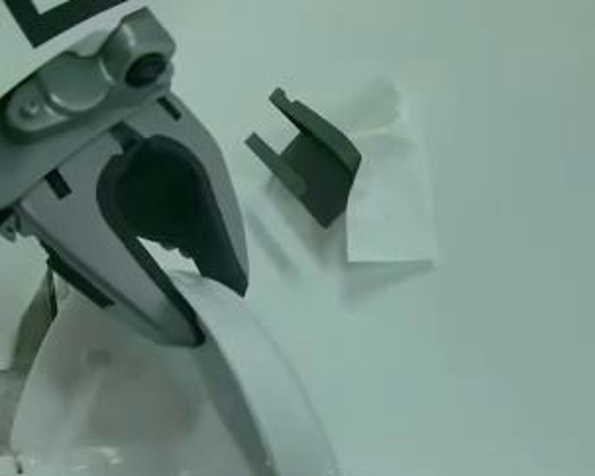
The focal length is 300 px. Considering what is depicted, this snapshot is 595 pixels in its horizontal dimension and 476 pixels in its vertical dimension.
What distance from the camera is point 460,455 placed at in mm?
235

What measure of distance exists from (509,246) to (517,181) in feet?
0.27

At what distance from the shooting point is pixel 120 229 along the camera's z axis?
0.11 m

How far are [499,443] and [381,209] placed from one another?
0.30 m

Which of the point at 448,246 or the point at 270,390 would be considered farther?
the point at 448,246

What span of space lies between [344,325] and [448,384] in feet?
0.48

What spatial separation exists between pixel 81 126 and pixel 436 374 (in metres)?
0.35

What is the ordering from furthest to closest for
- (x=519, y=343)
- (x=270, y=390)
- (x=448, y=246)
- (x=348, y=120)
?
(x=348, y=120) > (x=448, y=246) > (x=519, y=343) > (x=270, y=390)

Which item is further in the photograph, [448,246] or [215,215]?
[448,246]

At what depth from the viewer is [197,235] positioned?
169 mm

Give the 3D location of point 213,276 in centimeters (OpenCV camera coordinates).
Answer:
(-4.8, 2.0, 16.8)

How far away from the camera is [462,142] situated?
0.36 m

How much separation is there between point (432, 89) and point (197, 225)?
404mm

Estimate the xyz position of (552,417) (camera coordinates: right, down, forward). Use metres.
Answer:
(0.264, 0.161, 0.205)

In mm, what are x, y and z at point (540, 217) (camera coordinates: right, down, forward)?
(266, -40, 285)

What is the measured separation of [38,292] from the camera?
2.151 feet

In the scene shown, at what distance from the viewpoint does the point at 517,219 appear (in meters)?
0.30

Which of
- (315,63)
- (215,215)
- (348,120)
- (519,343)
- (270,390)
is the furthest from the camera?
(315,63)

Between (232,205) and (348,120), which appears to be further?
(348,120)

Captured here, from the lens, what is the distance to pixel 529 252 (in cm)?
28.0

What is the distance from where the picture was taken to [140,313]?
11.1 cm

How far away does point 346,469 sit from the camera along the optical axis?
0.946ft

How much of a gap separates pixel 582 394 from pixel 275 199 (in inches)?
18.90
